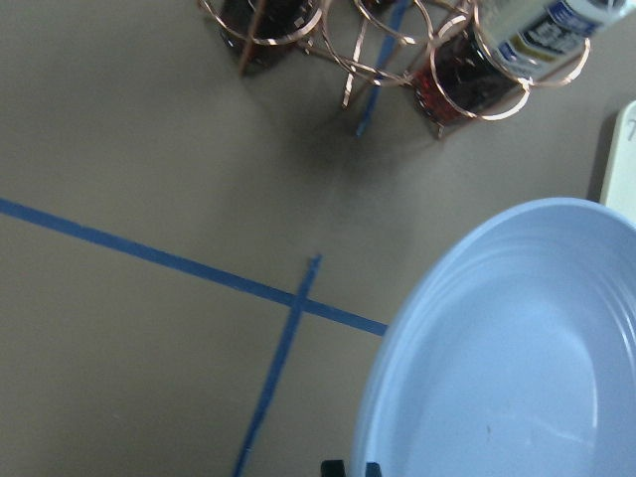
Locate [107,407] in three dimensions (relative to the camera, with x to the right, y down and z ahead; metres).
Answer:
(-0.144, 0.114, 0.316)

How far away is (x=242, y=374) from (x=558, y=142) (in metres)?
0.353

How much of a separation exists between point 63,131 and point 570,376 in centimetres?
35.3

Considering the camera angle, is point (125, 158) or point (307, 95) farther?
point (307, 95)

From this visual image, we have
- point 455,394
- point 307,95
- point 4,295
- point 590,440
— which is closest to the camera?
point 455,394

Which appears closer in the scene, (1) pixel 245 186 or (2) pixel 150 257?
(2) pixel 150 257

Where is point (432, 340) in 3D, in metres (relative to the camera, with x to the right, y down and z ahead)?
(0.048, 0.042, 0.196)

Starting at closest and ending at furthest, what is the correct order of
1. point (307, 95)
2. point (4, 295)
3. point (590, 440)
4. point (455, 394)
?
point (455, 394), point (590, 440), point (4, 295), point (307, 95)

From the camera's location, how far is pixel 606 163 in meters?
0.444

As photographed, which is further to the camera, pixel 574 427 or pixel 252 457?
pixel 252 457

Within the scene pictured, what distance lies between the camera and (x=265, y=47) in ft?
1.078

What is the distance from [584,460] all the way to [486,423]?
61mm

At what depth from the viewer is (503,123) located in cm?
42.2

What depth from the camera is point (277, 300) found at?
0.353 meters

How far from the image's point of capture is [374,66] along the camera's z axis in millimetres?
396

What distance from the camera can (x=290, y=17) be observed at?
299mm

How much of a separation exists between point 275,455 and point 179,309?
5.04 inches

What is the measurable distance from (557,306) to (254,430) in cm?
22.6

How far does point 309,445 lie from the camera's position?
0.345 metres

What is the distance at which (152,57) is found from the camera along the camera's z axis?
35.2 centimetres

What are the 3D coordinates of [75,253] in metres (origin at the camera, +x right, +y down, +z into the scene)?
(-0.170, 0.009, 0.322)

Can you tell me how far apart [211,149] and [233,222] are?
2.29 inches

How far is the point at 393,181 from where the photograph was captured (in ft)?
1.273
